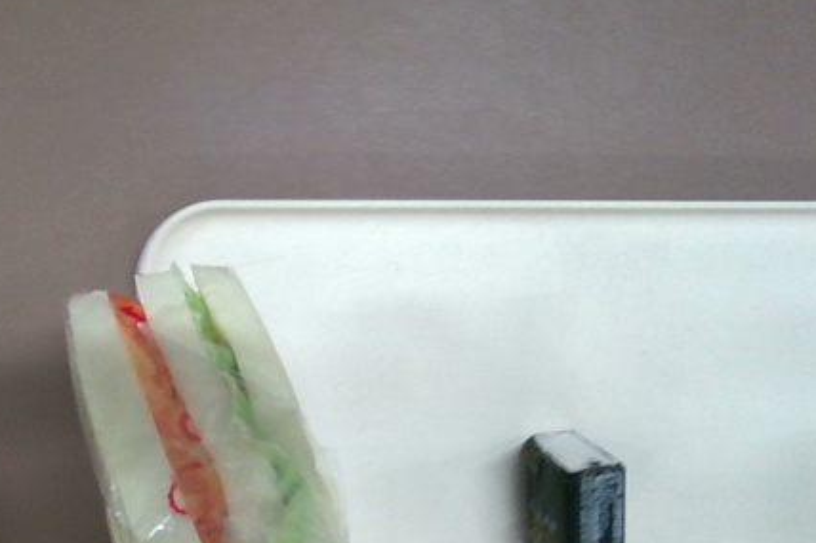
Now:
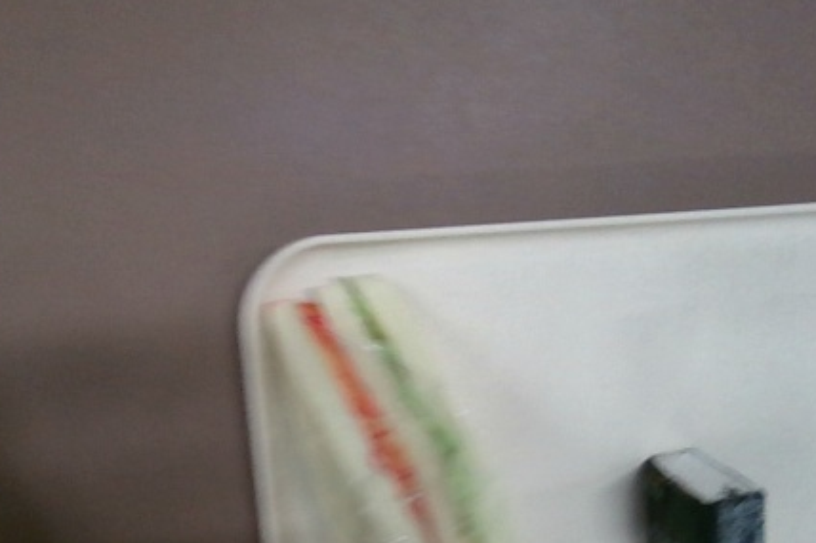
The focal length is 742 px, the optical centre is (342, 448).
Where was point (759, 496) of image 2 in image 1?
[620, 468]
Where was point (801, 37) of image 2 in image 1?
[671, 48]
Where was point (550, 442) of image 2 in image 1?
[435, 416]
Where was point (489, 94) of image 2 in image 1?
[381, 78]
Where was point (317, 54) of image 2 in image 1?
[219, 29]
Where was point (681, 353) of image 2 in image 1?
[561, 337]
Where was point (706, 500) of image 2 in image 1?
[570, 469]
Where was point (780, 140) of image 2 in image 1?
[653, 141]
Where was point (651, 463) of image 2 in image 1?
[532, 441]
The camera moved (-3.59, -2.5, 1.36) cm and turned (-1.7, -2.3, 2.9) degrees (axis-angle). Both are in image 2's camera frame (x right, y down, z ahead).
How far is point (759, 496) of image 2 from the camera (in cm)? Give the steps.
In image 1: (620, 468)
Lens distortion: small
With the camera's turn undone = (620, 468) rotated by (1.7, 2.3, -2.9) degrees = (655, 431)
Disparity in x = 655 - 759 = -104 px
Pixels from centre = 655 - 342 = 313 px
Depth = (focal length * move right - pixels from centre * move ahead) / disparity = (742 * (-3.59) - 313 * 1.36) / (-104) = (-2663.78 - 425.68) / (-104) = -3089.46 / (-104) = 29.7 cm
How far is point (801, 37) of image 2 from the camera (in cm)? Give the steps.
In image 1: (671, 48)
Lens distortion: small
With the camera's turn undone = (671, 48) rotated by (1.7, 2.3, -2.9) degrees = (691, -6)
Disparity in x = 691 - 801 = -110 px
Pixels from centre = 691 - 342 = 349 px
Depth = (focal length * move right - pixels from centre * move ahead) / disparity = (742 * (-3.59) - 349 * 1.36) / (-110) = (-2663.78 - 474.64) / (-110) = -3138.42 / (-110) = 28.5 cm
